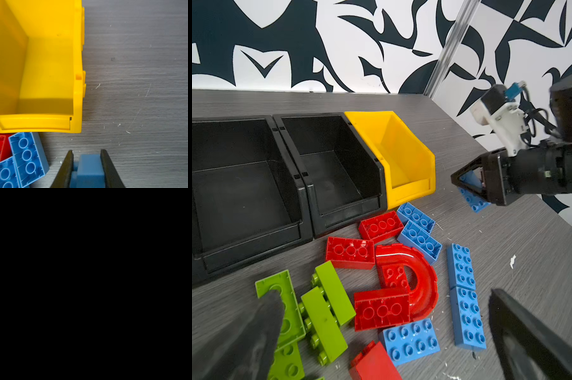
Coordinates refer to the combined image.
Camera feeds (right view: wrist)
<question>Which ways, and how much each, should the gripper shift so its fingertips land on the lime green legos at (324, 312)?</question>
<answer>left by 58 mm, then down by 126 mm, then forward by 80 mm</answer>
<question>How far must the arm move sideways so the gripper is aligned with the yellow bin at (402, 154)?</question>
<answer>right by 49 mm</answer>
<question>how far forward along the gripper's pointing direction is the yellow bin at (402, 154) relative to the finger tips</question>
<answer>357 mm</answer>
